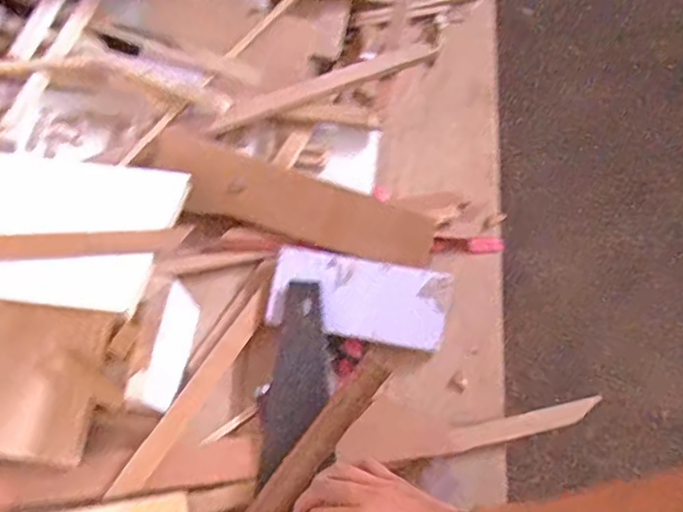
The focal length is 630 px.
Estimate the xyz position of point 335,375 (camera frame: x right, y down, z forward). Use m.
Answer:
(-0.007, 0.132, 0.690)

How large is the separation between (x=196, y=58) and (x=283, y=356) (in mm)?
367

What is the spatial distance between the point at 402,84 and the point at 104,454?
1.809ft

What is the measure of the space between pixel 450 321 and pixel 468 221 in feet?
0.500

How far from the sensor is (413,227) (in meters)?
0.735

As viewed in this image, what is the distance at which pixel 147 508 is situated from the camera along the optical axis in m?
0.626

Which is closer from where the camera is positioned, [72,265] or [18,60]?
[72,265]

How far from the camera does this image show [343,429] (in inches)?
25.77

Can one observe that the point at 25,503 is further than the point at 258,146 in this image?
No

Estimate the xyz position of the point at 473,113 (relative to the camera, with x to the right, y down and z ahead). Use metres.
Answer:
(0.169, -0.183, 0.801)

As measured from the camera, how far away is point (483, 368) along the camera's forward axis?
2.275ft

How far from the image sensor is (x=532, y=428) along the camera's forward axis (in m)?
0.673

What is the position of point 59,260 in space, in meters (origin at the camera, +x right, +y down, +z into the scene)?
(-0.268, 0.004, 0.599)

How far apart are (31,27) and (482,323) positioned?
0.647 meters

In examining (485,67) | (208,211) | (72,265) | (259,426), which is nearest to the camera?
(72,265)

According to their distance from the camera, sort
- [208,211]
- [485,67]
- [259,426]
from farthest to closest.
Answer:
[485,67] > [208,211] > [259,426]

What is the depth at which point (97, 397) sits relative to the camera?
664mm

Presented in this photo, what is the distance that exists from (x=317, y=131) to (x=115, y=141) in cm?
24.9

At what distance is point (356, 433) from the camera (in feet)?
2.201

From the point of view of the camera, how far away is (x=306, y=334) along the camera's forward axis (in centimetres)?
69.6

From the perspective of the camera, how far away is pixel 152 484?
63.7 cm

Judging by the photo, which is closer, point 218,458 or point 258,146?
point 218,458

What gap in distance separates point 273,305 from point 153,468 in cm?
20.8
